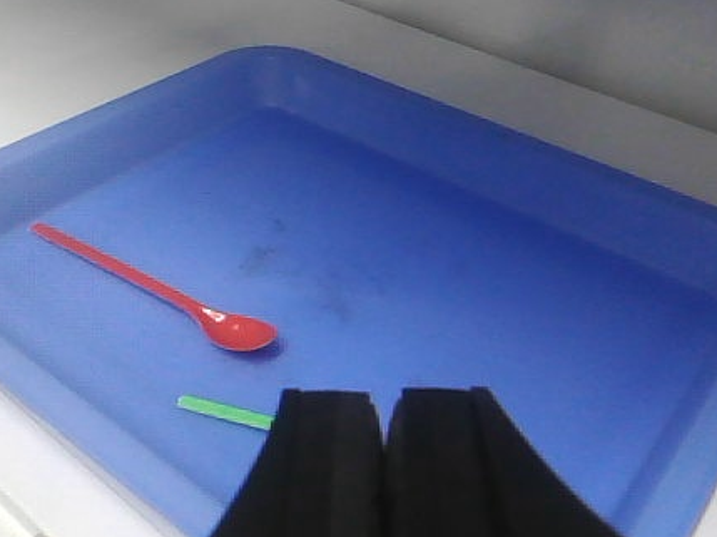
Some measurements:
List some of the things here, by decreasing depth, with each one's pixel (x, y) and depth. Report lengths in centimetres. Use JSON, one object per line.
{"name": "red plastic spoon", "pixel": [224, 330], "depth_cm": 32.2}
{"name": "green plastic stick", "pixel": [208, 407], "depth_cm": 30.0}

